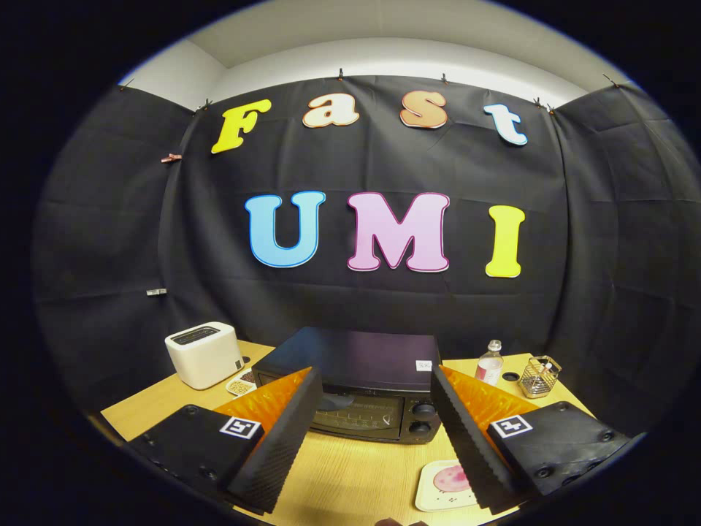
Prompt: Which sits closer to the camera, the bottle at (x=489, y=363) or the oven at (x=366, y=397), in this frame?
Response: oven

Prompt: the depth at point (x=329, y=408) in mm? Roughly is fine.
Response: 304

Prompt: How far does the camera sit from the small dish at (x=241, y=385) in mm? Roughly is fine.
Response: 489

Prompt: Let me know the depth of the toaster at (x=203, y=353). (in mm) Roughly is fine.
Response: 470

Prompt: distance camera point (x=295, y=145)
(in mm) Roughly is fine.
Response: 838

